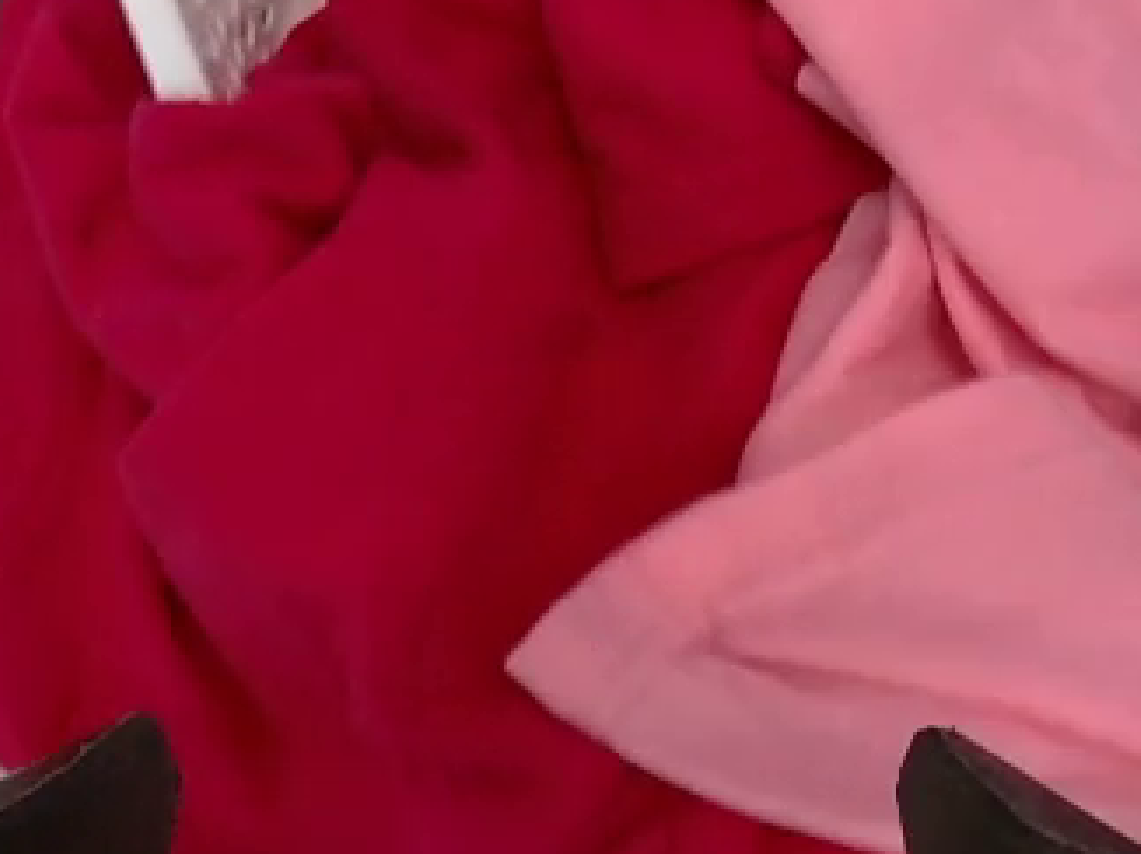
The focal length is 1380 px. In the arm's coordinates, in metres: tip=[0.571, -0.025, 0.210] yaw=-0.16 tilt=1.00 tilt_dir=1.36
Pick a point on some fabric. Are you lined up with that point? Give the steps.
Fabric: at (1100, 495)
Going straight down, the gripper lands at: (519, 757)
Gap right in the picture ≈ 0.106 m
Gap up in the picture ≈ 0.048 m
Picture right, in the arm's axes = (cos(yaw), sin(yaw)) = (cos(-0.16), sin(-0.16)) = (0.987, -0.159)
Picture up, in the arm's axes = (-sin(yaw), cos(yaw)) = (0.159, 0.987)
Move = gap right × picture right + gap up × picture up = 0.106 × (0.987, -0.159) + 0.048 × (0.159, 0.987) = (0.112, 0.031) m
New position = tip + move = (0.571, -0.025) + (0.112, 0.031) = (0.683, 0.006) m
Length of the move = √(0.112² + 0.031²) = 0.116 m
Lined up (within 0.02 m)? 0.116 ≥ 0.02, so no
